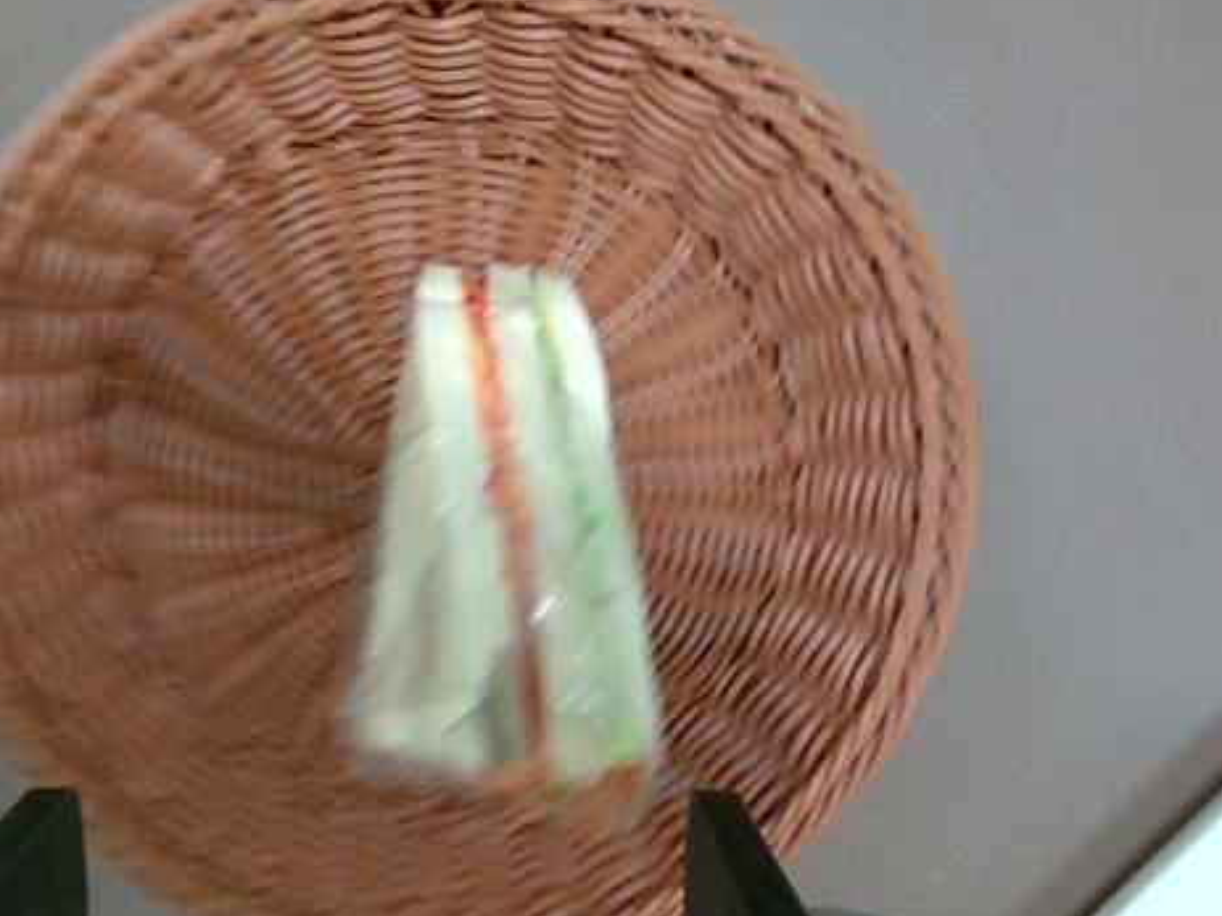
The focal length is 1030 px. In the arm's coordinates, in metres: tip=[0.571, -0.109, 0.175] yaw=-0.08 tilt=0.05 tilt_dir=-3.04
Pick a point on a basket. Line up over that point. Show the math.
Basket: pixel (164, 344)
Spot straight below the gripper: (428, 650)
Error right in the picture: about -0.089 m
Error up in the picture: about 0.066 m
Picture right, in the arm's axes = (cos(yaw), sin(yaw)) = (cos(-0.08), sin(-0.08)) = (0.997, -0.080)
Picture up, in the arm's axes = (-sin(yaw), cos(yaw)) = (0.080, 0.997)
Move = error right * picture right + error up * picture up = -0.089 * (0.997, -0.080) + 0.066 * (0.080, 0.997) = (-0.083, 0.073) m
Goal = tip + move = (0.571, -0.109) + (-0.083, 0.073) = (0.488, -0.036) m
Length of the move = sqrt((-0.083)^2 + 0.073^2) = 0.111 m
Lined up to begin with (within 0.02 m)? 0.111 >= 0.02, so no
